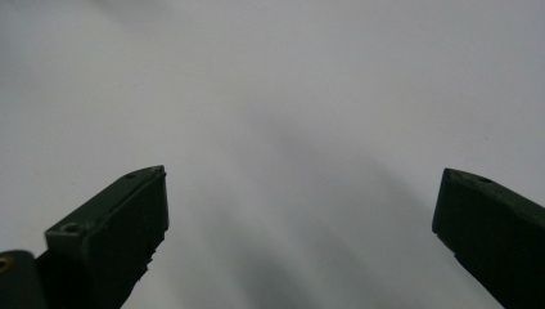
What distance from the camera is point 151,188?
0.077 meters

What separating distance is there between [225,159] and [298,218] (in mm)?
53

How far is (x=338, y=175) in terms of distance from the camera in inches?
5.98

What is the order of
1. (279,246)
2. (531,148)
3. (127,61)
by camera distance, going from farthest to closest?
(127,61)
(531,148)
(279,246)

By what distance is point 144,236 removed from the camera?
0.242ft

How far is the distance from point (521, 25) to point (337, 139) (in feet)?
0.611

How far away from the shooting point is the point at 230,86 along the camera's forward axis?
0.622 feet

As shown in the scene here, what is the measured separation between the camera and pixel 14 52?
8.59 inches

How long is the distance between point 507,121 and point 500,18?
110 millimetres

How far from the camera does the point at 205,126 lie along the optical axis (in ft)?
0.567

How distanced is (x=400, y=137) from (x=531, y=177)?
68 mm

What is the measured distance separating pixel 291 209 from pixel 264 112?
0.066m

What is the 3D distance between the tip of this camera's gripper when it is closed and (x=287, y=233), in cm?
4.0

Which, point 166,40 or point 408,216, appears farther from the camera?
point 166,40

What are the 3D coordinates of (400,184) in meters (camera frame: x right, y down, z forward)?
(0.068, 0.016, 0.148)

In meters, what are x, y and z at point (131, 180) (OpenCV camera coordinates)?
(-0.038, 0.007, 0.076)

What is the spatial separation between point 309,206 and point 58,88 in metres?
0.192

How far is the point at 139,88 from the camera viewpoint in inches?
7.57

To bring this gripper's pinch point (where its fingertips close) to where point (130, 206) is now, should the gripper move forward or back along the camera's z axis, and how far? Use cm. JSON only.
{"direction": "back", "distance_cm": 4.5}

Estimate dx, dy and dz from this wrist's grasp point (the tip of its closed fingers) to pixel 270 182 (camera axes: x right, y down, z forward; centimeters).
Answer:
(-1.0, 0.8, 3.9)

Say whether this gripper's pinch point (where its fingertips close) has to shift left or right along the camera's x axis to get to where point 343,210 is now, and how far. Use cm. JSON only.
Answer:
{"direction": "right", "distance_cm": 2.7}

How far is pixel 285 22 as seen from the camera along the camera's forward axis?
22.6 centimetres

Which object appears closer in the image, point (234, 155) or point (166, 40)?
point (234, 155)

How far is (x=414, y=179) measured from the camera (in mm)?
149

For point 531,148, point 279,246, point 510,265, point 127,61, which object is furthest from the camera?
point 127,61

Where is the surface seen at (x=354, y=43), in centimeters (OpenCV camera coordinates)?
(6.2, -8.4, 21.0)

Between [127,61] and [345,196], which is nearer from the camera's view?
[345,196]
